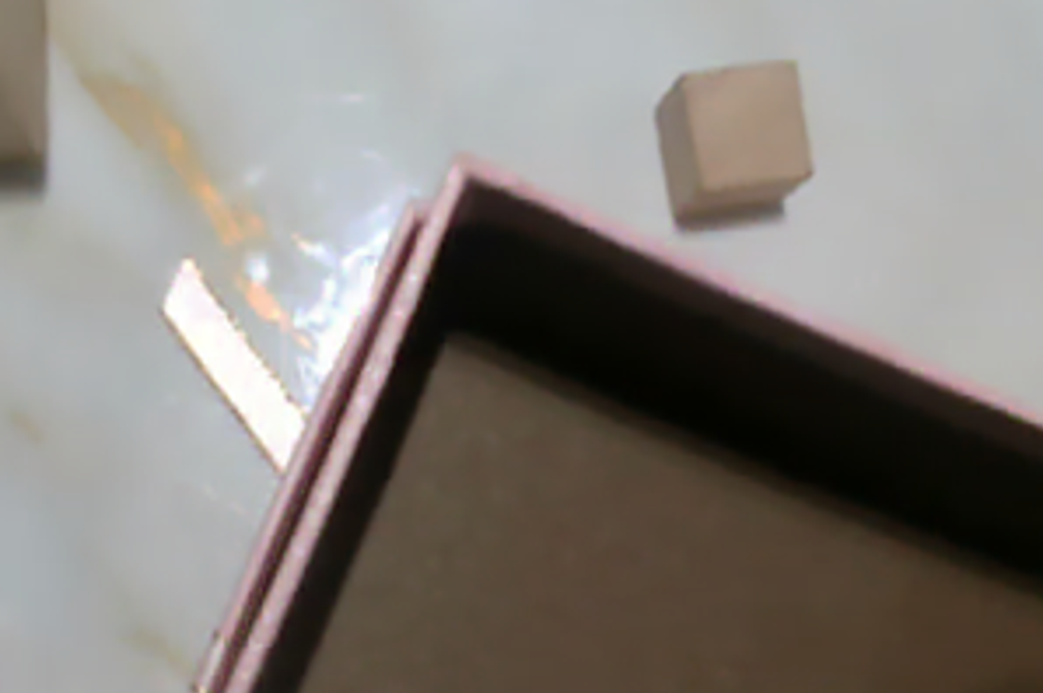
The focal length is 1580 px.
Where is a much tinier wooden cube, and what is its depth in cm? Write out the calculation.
Location: (733, 134)
Opposite edges: (664, 156), (806, 133)
Apparent size = √((806 - 664)² + (156 - 133)²) = 144 px
Physical size ≈ 2.4 cm
Distance = focal length × physical size / apparent size = 1580 × 2.4 / 144 = 26.3 cm
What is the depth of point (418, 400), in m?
0.271
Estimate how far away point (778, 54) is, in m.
0.281
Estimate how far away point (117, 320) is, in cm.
27.6
